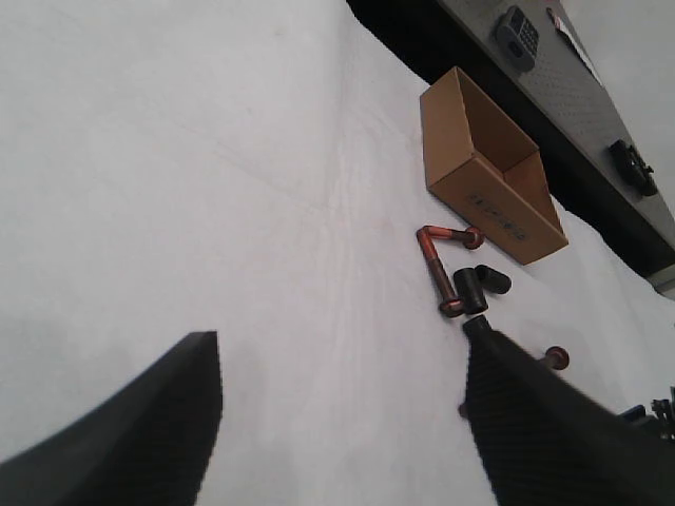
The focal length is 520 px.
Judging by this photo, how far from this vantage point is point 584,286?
0.645 metres

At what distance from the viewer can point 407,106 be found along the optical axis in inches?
21.23

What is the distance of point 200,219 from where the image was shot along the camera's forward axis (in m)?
0.274

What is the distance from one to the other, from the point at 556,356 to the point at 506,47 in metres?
0.433

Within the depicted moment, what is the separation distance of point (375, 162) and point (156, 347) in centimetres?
25.7

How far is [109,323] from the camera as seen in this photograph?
21.7 cm

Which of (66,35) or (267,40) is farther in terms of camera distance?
(267,40)

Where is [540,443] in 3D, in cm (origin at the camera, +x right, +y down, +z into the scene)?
(3.2, 3.4, 8.3)

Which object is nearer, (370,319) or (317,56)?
(370,319)

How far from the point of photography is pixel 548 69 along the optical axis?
869mm

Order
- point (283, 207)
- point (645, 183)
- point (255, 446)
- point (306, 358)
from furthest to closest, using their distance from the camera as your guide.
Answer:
point (645, 183)
point (283, 207)
point (306, 358)
point (255, 446)

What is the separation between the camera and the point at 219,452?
219mm

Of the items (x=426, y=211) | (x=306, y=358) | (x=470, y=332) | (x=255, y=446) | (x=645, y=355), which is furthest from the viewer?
(x=645, y=355)

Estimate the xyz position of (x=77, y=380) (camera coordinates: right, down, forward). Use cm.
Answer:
(-9.8, 5.6, 19.8)

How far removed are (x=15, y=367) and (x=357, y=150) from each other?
0.950ft

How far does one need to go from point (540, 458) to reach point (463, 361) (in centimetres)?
30.4

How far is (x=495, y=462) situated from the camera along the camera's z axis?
10.3 cm

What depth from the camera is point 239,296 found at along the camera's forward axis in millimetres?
267

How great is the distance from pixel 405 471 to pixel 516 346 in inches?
8.25

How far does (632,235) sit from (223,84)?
77.0cm

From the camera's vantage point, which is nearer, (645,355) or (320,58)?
(320,58)

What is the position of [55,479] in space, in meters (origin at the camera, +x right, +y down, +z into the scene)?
(-0.034, 0.030, 0.064)

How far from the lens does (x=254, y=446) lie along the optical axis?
232 mm
